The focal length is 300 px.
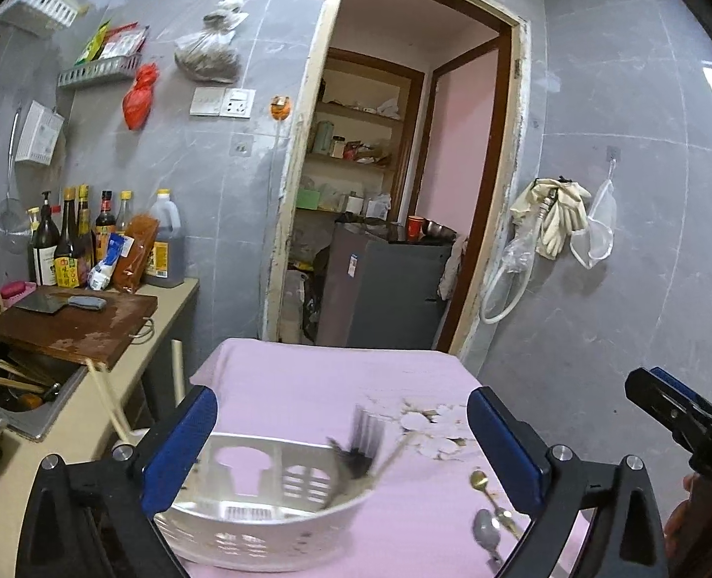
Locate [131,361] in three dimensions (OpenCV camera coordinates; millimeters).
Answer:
(-363, 114, 383)

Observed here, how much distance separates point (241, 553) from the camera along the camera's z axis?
0.502 feet

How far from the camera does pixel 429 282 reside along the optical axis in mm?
1414

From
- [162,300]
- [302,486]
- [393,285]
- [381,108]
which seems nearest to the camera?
[302,486]

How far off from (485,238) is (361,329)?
2.236ft

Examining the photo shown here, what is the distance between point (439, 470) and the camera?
336mm

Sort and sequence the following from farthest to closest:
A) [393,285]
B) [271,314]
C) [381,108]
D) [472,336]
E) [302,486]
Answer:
1. [381,108]
2. [393,285]
3. [472,336]
4. [271,314]
5. [302,486]

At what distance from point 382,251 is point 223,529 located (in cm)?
120.2

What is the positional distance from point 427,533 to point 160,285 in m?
0.775

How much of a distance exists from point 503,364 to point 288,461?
1026 millimetres

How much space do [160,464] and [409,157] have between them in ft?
7.205

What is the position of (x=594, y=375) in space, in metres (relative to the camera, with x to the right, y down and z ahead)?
(0.678, 0.233, 0.630)

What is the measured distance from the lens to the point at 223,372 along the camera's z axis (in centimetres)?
44.1

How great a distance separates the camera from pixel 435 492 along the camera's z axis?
30.0 cm

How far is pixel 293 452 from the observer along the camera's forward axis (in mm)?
205

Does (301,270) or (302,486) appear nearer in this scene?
(302,486)

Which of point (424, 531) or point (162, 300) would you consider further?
point (162, 300)

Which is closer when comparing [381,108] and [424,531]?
[424,531]

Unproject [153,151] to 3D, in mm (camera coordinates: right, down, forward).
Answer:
(-543, -383, 627)

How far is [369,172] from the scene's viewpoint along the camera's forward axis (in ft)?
6.991

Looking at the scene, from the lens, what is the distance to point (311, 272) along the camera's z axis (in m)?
2.025

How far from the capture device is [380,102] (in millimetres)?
1945

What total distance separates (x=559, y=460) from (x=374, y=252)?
4.020 ft
